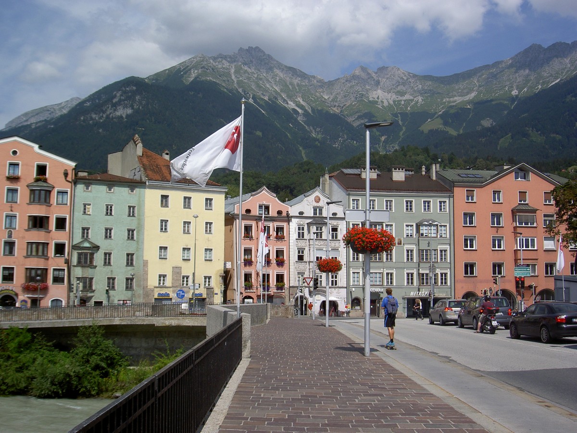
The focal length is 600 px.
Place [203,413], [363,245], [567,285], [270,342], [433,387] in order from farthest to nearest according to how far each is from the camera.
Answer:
[567,285] > [270,342] > [363,245] > [433,387] > [203,413]

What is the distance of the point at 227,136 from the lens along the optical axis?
2030 cm

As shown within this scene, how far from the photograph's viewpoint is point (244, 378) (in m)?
11.8

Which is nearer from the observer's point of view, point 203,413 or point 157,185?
point 203,413

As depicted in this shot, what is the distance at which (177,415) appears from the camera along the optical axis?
625cm

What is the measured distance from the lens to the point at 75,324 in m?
40.7

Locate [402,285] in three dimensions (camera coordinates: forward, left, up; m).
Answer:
(72.31, -13.74, -8.24)

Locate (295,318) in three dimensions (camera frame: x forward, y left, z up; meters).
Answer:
(52.25, -0.65, -8.84)

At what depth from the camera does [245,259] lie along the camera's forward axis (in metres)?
71.2

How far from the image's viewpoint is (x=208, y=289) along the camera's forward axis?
6688cm

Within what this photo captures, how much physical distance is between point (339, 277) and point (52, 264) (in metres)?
32.3

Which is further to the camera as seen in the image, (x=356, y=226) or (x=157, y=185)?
(x=157, y=185)

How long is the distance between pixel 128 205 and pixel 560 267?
141 ft

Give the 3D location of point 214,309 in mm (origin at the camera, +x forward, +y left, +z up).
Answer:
(23156, 2843, -3565)

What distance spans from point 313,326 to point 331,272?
4.39 m

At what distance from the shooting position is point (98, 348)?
31516 mm

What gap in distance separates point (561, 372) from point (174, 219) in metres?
55.7

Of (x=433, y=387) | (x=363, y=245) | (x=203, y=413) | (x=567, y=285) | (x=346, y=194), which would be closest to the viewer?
(x=203, y=413)

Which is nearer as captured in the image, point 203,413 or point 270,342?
point 203,413

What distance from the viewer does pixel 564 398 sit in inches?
417

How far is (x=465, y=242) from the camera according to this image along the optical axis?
2936 inches

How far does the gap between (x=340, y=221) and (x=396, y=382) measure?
204 ft

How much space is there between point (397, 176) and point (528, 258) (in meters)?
19.0
